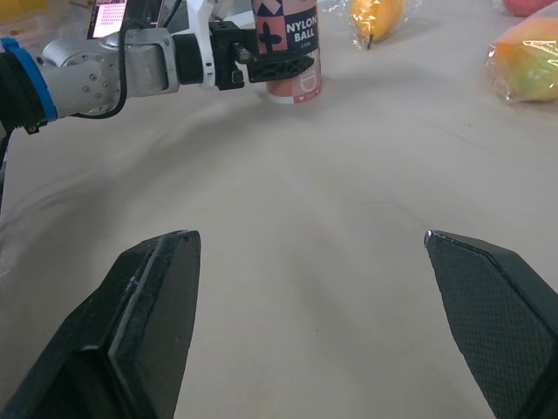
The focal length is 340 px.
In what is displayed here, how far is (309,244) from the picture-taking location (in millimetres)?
227

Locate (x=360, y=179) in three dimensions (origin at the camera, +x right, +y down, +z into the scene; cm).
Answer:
(6.4, -2.5, 27.3)

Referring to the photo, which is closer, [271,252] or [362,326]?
[362,326]

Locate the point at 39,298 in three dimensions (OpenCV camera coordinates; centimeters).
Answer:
(-16.3, 5.9, 22.7)

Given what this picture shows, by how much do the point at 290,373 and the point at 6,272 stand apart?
0.749ft

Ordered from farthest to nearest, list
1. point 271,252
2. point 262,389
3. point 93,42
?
point 93,42
point 271,252
point 262,389

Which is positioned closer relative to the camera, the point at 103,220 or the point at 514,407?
the point at 514,407

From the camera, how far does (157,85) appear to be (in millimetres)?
332

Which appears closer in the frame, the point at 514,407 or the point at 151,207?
the point at 514,407

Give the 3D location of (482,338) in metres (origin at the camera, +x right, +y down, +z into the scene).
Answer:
(0.045, 0.028, 0.074)

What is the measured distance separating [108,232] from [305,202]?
15.8cm

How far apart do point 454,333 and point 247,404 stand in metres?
0.107

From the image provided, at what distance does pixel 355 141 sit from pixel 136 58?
8.46 inches

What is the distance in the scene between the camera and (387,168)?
28.0cm

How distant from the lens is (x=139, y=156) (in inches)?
13.67

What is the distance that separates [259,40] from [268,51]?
1.4cm

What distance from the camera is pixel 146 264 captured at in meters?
0.069

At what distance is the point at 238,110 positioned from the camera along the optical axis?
395 millimetres

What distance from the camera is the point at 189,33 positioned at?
331 millimetres

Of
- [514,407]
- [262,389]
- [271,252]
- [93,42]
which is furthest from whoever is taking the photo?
[93,42]

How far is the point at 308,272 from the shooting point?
209 millimetres

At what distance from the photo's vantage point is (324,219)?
243mm

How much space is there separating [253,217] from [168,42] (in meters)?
0.194
